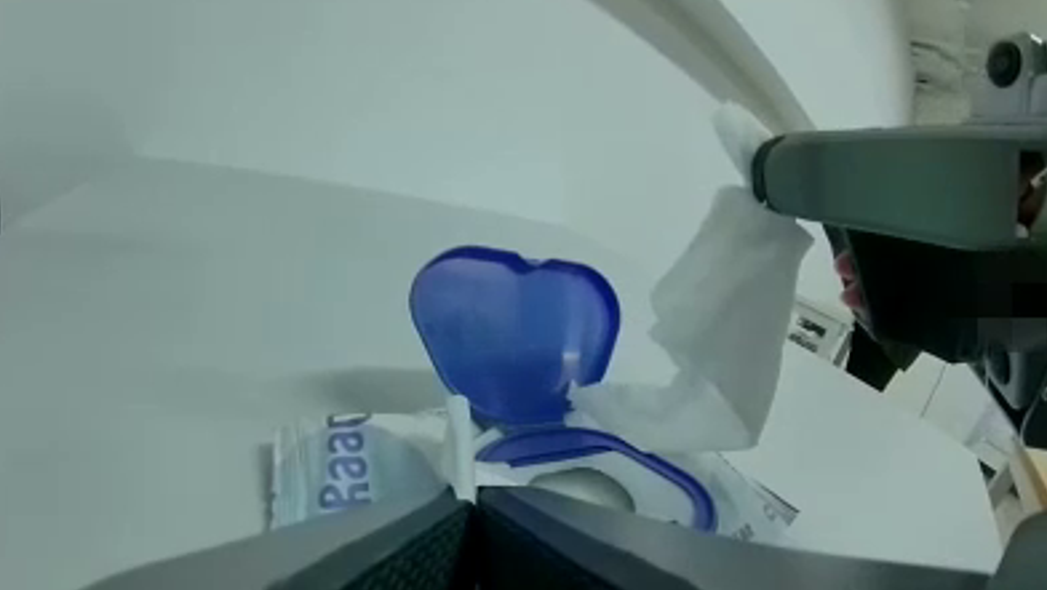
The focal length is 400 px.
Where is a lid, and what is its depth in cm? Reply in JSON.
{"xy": [508, 327], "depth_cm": 16.0}
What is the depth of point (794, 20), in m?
1.003
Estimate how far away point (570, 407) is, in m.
0.165
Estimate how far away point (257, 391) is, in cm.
17.1
